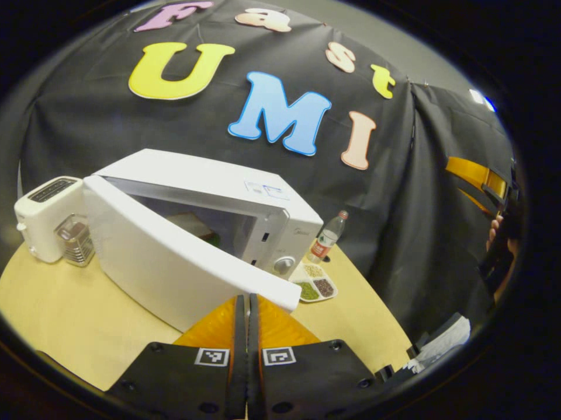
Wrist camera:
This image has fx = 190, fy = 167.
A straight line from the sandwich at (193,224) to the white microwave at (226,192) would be 9.4 inches long.
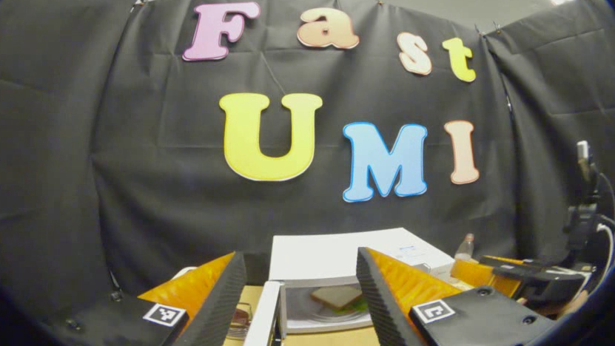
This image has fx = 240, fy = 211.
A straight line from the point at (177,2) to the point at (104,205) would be 40.4 inches long.
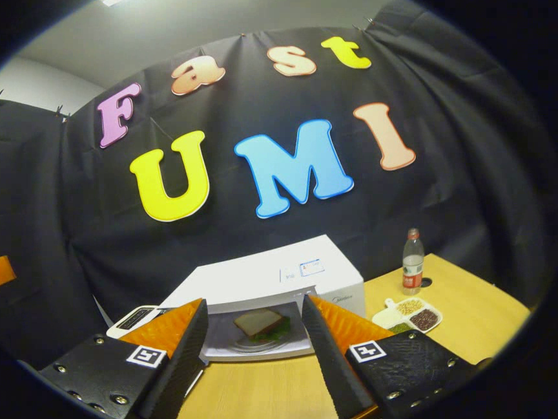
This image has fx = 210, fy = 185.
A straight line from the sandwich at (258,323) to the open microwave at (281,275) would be 7.0 inches long.
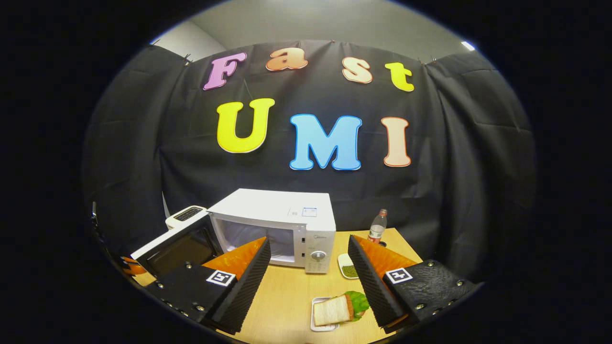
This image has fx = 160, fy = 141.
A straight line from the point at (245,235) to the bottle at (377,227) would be 20.5 inches long.
